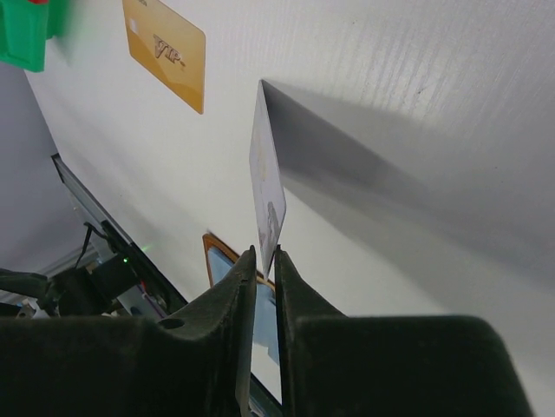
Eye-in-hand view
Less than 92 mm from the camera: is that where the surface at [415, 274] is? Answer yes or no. no
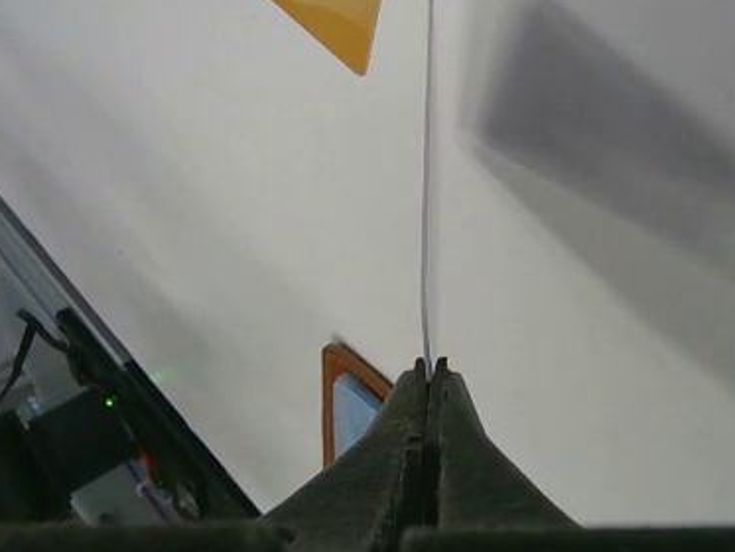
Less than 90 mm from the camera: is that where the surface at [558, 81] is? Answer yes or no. no
